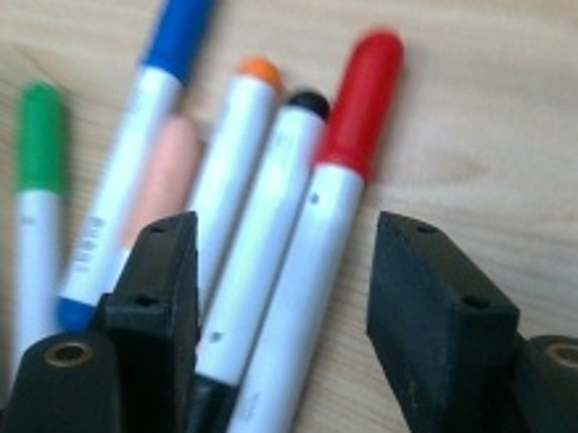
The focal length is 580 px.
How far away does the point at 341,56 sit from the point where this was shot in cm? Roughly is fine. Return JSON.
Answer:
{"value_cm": 19}
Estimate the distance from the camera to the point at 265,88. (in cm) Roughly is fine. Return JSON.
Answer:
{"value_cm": 18}
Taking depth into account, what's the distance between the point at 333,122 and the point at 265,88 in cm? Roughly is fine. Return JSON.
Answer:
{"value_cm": 3}
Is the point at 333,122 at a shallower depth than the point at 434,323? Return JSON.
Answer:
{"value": false}
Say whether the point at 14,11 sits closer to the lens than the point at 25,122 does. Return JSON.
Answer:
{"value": false}
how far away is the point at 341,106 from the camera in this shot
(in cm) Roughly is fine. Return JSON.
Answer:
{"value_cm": 17}
